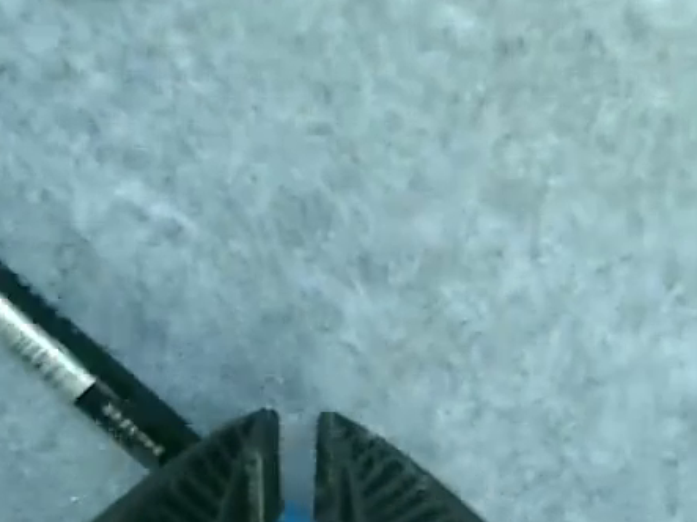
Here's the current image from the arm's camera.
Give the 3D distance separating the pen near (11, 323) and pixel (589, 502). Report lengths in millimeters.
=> 109 mm.
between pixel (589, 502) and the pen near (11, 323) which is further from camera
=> Pixel (589, 502).
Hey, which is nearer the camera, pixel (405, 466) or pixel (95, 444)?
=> Pixel (405, 466).
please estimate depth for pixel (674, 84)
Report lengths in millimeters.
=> 116 mm.
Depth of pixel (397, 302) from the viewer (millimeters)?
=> 123 mm.
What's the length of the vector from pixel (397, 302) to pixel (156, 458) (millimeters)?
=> 50 mm.
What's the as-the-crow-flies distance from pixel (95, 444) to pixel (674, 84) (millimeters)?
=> 117 mm.
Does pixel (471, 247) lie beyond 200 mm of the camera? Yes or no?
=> No.
